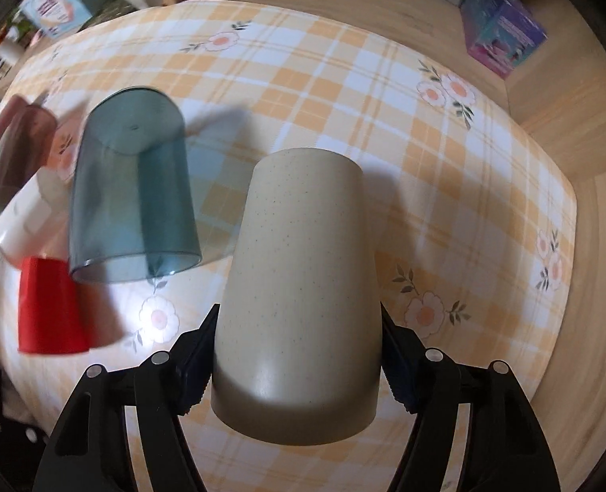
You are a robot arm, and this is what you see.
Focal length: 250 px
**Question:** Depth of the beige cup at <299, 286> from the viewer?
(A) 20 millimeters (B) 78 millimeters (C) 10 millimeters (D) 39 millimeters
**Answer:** B

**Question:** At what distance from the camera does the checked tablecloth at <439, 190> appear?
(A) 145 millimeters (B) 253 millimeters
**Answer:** A

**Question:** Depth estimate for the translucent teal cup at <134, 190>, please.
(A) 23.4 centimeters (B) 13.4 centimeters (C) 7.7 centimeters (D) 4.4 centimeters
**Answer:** C

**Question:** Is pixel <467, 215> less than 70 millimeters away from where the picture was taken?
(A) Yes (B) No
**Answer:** B

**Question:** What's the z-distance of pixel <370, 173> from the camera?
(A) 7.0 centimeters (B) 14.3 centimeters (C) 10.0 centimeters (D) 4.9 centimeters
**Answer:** B

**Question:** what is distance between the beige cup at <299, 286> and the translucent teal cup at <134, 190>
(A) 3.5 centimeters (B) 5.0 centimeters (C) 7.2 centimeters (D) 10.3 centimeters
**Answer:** C

